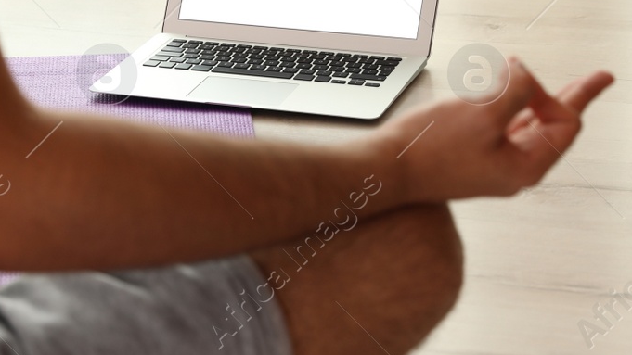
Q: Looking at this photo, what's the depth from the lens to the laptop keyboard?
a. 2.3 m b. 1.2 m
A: a
